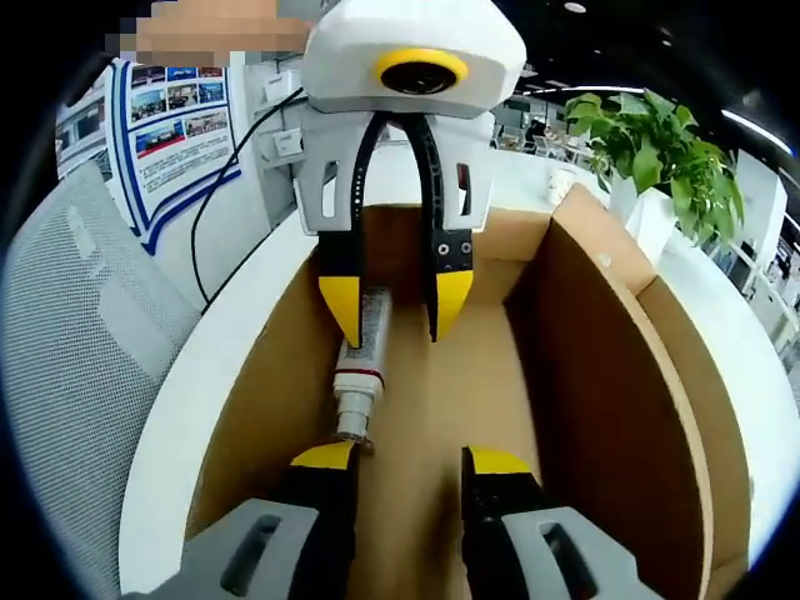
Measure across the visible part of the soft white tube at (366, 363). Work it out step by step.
True size ≈ 2.7 cm
Opposite edges: (338, 361), (383, 365)
Size in pixels = √((383 - 338)² + (365 - 361)²) = 45 px
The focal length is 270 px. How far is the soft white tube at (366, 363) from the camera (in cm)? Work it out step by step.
Depth = focal length × true size / size in pixels = 270 × 2.7 / 45 = 16.2 cm
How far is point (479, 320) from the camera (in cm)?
21.3
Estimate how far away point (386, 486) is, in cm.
12.4
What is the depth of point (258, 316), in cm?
22.9
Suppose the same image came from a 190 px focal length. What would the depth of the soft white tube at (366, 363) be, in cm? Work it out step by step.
Depth = focal length × true size / size in pixels = 190 × 2.7 / 45 = 11.4 cm
